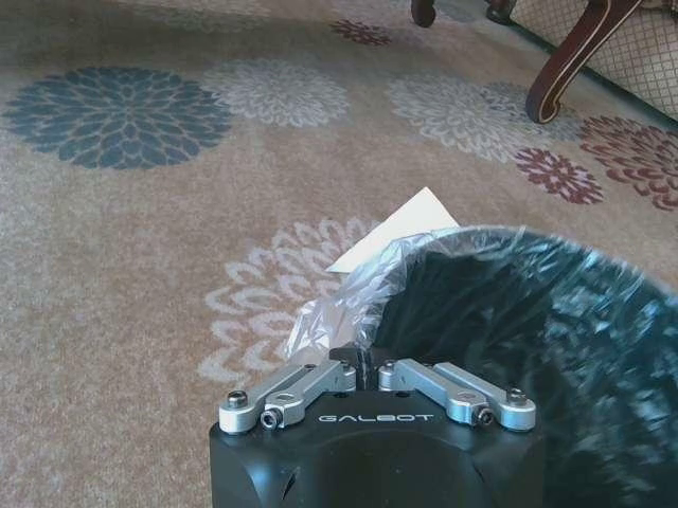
Tell which is farther away: the spot at pixel <636, 160> or the spot at pixel <65, 464>. Tell me briefly. The spot at pixel <636, 160>.
whether the spot at pixel <236, 481> is farther from the viewer than the spot at pixel <369, 55> No.
Roughly how much farther back than the spot at pixel <63, 256> is the spot at pixel <293, 55>, in meters? Roughly is fine. Tell me briefly. Looks like 0.59m.
Estimate the distance between the camera and the spot at pixel <423, 385>. Report lengths in meters. Roughly is fine. Tell me briefly. Depth: 0.15m.
